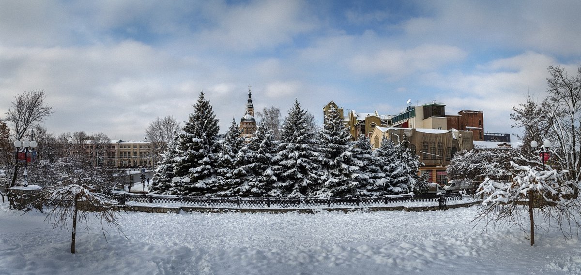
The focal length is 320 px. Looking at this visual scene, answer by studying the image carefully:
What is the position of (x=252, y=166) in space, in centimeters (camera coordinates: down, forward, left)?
(199, 2214, 257)

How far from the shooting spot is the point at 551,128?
23.1 meters

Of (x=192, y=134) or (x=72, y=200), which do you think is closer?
(x=72, y=200)

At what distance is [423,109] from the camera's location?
54125 millimetres

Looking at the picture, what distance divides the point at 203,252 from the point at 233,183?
41.5ft

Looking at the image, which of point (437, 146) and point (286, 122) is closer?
point (286, 122)

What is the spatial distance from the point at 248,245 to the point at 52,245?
5.10 m

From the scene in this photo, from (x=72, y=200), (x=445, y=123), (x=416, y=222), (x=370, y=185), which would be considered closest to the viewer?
(x=72, y=200)

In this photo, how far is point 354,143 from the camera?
74.4 ft

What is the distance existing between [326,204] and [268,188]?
5456 millimetres

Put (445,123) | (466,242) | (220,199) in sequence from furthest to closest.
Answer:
(445,123)
(220,199)
(466,242)

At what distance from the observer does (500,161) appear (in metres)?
30.2

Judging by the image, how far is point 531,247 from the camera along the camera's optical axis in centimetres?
955

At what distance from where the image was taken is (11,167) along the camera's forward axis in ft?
85.3

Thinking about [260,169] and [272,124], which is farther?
[272,124]

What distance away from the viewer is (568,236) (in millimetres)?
10125

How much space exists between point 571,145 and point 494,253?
18.9 m

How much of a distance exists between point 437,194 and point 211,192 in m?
14.6

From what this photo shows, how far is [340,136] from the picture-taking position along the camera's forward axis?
2269cm

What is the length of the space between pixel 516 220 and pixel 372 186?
9.67 meters

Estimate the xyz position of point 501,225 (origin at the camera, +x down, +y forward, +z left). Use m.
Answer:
(3.19, 11.65, -7.61)

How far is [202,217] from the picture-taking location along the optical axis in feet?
50.4

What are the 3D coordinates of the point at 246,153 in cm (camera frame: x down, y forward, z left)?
(115, 2253, 305)
